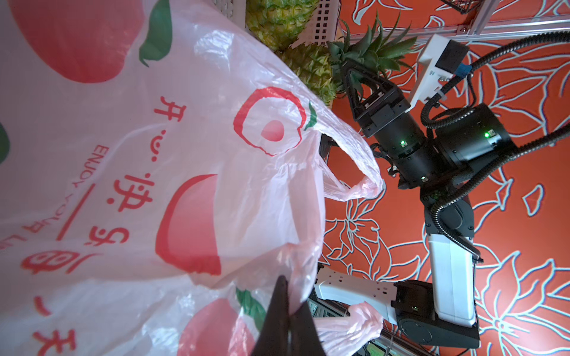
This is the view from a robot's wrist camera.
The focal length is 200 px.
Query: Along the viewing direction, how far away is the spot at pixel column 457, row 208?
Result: 274 mm
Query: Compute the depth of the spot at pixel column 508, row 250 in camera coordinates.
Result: 576 mm
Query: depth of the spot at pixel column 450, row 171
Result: 271 mm
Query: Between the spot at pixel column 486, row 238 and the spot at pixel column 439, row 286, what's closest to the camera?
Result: the spot at pixel column 439, row 286
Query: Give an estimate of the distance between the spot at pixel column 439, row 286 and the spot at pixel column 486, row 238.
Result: 453 mm
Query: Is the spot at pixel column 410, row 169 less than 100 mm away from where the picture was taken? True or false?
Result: false
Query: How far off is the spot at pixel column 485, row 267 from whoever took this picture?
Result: 601 mm
